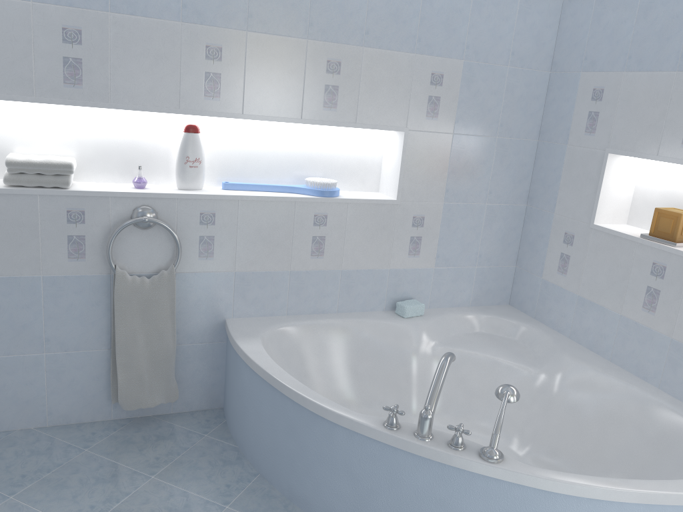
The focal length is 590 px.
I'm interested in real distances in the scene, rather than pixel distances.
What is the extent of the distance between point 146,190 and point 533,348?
6.28 feet

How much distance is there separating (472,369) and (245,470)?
1128 millimetres

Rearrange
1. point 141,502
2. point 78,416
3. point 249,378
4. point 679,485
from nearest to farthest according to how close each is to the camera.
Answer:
point 679,485 → point 141,502 → point 249,378 → point 78,416

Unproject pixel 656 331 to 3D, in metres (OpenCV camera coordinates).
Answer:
(1.26, 0.30, 2.37)

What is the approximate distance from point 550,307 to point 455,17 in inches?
57.0

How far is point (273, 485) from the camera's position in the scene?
7.38 ft

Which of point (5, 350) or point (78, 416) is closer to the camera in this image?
point (5, 350)

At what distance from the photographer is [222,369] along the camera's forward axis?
271 cm

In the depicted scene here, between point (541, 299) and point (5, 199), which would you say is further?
point (541, 299)

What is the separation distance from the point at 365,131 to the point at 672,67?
1299 millimetres

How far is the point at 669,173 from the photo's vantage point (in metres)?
2.53

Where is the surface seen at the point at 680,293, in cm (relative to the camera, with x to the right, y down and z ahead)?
(130, 14, 227)

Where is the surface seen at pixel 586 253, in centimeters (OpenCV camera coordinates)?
(112, -1, 271)

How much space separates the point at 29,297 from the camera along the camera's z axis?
232 centimetres

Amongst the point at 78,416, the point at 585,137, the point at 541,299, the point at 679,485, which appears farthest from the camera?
the point at 541,299

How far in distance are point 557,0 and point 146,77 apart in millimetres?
1937

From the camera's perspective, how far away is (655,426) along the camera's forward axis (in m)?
2.25

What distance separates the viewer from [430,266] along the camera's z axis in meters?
2.97

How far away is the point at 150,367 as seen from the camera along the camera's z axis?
2.50 metres

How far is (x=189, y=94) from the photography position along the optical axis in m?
2.33

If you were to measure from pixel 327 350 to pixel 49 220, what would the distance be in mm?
1293

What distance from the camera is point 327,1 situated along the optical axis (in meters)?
2.43
